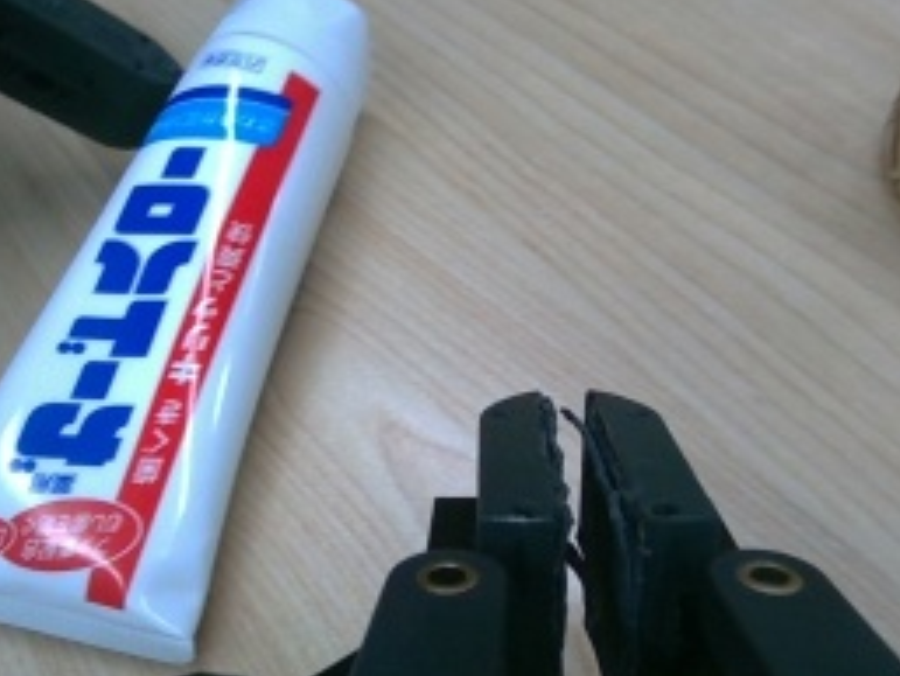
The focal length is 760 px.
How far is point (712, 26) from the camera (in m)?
0.22
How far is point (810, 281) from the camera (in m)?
0.17
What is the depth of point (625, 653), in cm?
8.1
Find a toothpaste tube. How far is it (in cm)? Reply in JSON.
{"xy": [61, 544], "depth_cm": 12.9}
